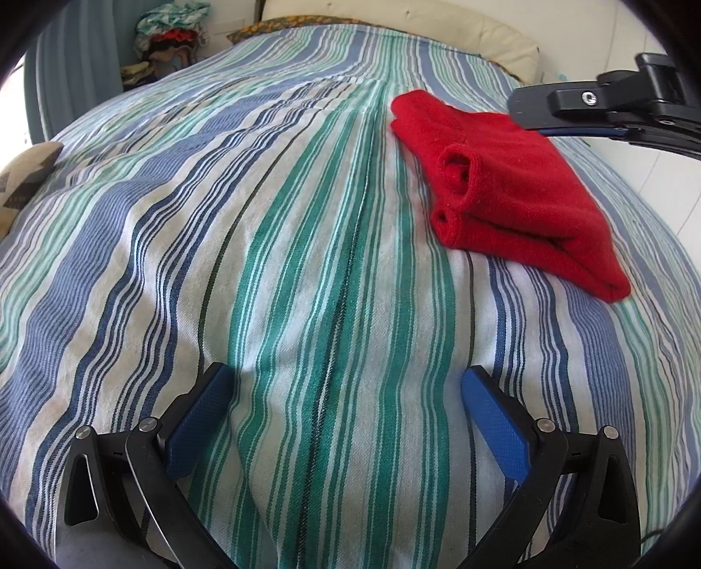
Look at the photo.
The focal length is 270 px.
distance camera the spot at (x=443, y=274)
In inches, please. 4.7 inches
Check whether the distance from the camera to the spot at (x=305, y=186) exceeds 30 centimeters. nope
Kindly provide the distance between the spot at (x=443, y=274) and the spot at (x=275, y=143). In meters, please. 0.160 meters
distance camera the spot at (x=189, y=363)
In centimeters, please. 8.7 centimeters
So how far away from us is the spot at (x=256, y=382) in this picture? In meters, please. 0.087 meters
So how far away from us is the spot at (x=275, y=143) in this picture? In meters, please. 0.182 meters
